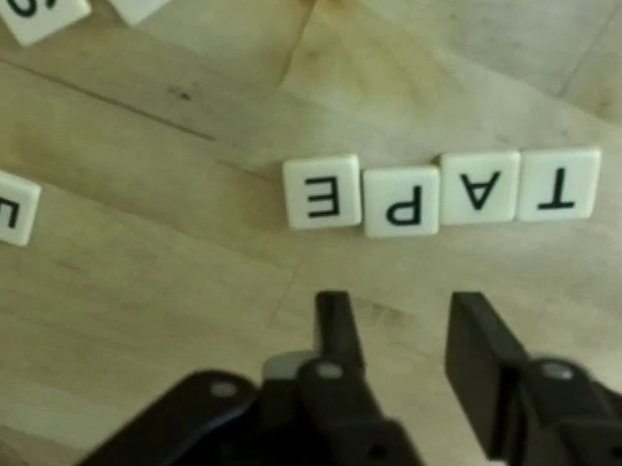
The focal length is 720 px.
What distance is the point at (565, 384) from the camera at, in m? It's 0.125m away.
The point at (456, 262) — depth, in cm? About 19.7cm.
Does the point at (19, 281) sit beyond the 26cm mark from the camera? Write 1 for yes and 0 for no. 0
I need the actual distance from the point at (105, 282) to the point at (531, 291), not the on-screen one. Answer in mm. approx 118mm
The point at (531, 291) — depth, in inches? Roughly 8.0in.
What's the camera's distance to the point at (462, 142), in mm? The camera is 180mm from the point at (462, 142).
